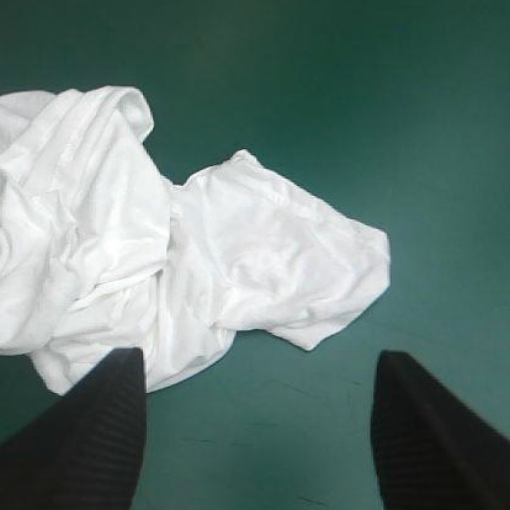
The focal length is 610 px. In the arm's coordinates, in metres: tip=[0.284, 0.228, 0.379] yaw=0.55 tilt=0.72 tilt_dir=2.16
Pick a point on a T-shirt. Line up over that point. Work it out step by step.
T-shirt: pixel (143, 254)
Spot straight below the gripper: (264, 442)
Offset right in the picture ~ -0.084 m
Offset up in the picture ~ 0.119 m
Picture right, in the arm's axes = (cos(yaw), sin(yaw)) = (cos(0.55), sin(0.55)) = (0.853, 0.523)
Picture up, in the arm's axes = (-sin(yaw), cos(yaw)) = (-0.523, 0.853)
Move = offset right * picture right + offset up * picture up = -0.084 * (0.853, 0.523) + 0.119 * (-0.523, 0.853) = (-0.134, 0.058) m
Target = tip + move = (0.284, 0.228) + (-0.134, 0.058) = (0.150, 0.286) m
Distance to move = sqrt((-0.134)**2 + 0.058**2) = 0.146 m
Lined up to begin with (within 0.02 m)? 0.146 >= 0.02, so no
